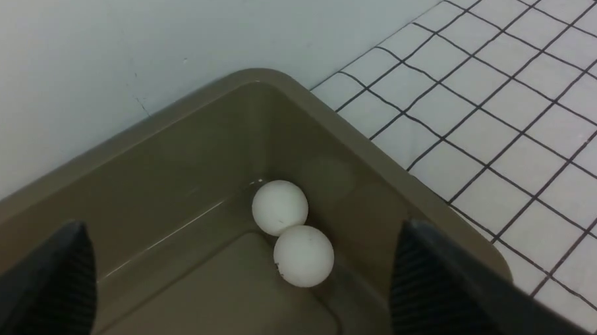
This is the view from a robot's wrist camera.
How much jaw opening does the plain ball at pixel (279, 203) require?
3.9 centimeters

